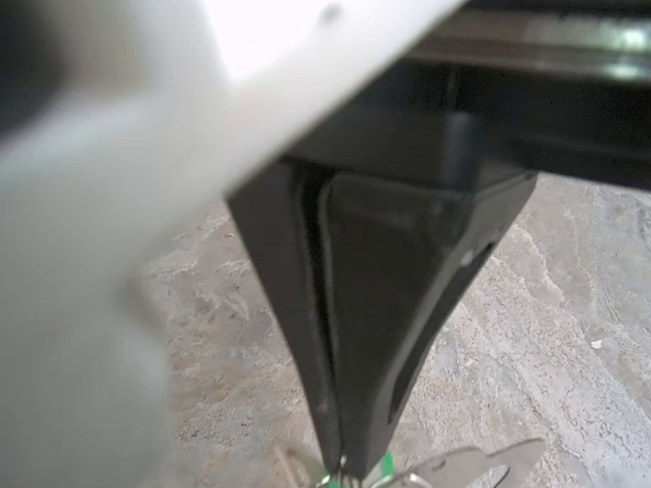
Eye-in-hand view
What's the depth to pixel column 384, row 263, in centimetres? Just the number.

7.4

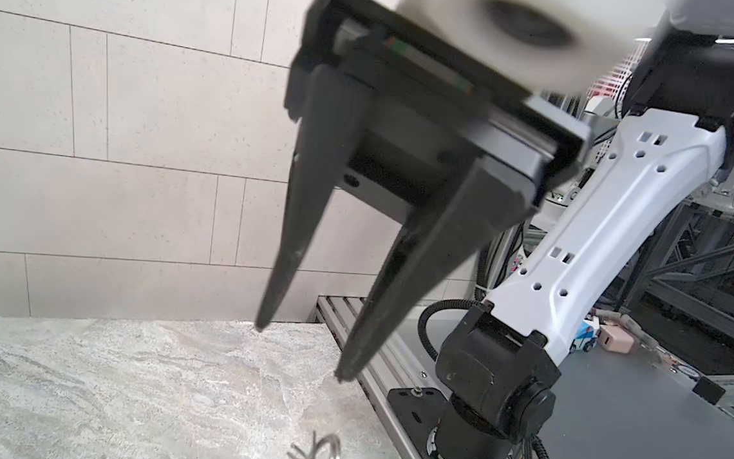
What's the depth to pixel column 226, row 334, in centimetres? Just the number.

52.4

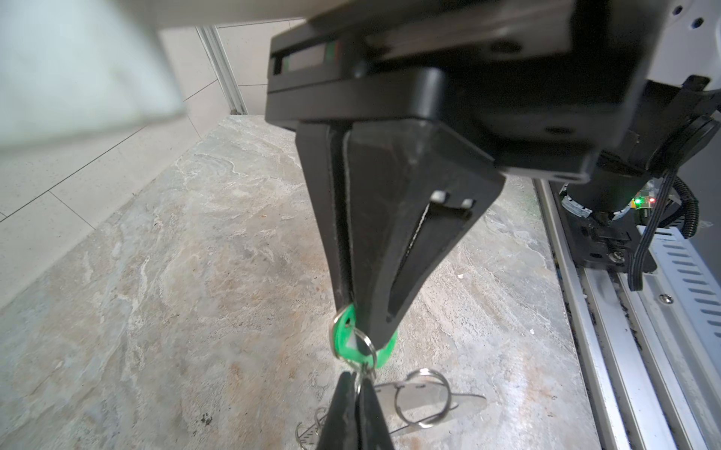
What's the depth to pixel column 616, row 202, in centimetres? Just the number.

29.7

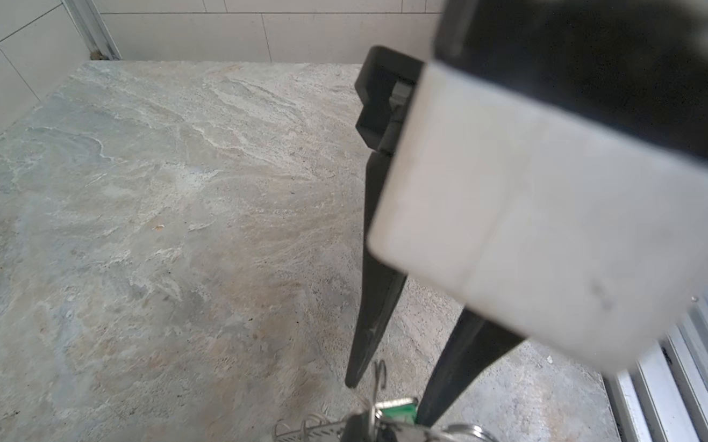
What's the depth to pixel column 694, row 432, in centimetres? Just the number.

23.8

